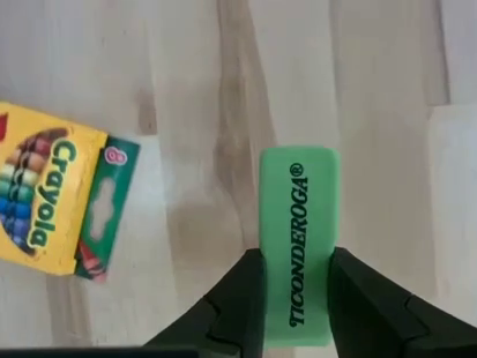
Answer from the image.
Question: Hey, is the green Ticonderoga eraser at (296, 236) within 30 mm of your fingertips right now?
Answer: yes

